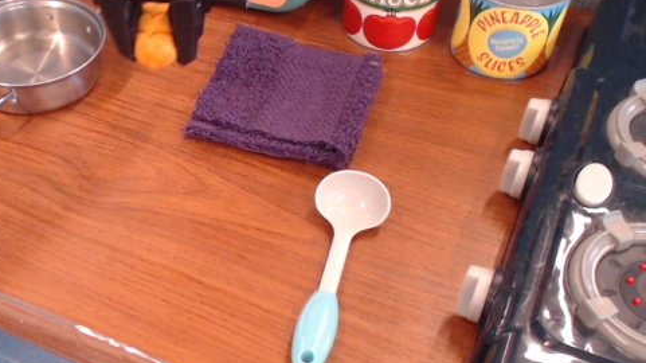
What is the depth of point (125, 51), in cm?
45.4
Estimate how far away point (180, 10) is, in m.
0.420
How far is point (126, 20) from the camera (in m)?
0.438
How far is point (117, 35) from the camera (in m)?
0.444
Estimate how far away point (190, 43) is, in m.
0.439
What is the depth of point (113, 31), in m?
0.442
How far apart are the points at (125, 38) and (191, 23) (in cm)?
4.1
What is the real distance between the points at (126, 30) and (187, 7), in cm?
4.0
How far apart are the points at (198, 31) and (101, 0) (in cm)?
5.3
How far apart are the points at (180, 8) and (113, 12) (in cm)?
3.7
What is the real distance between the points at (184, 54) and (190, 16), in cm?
2.9
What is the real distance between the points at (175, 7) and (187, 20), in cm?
1.0
